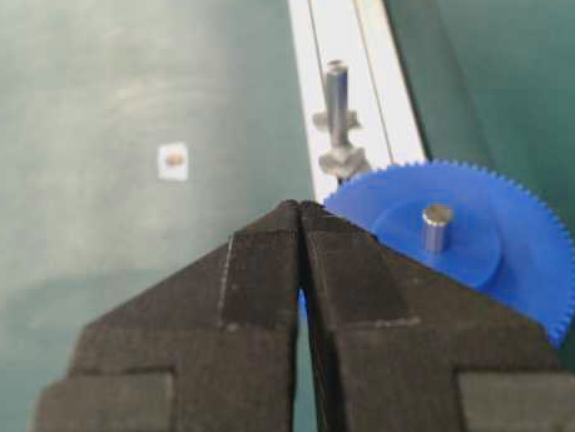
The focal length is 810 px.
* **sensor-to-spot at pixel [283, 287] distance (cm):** 10.9
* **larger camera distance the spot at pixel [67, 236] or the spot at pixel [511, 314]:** spot at pixel [67, 236]
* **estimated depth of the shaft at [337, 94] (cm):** 40.8
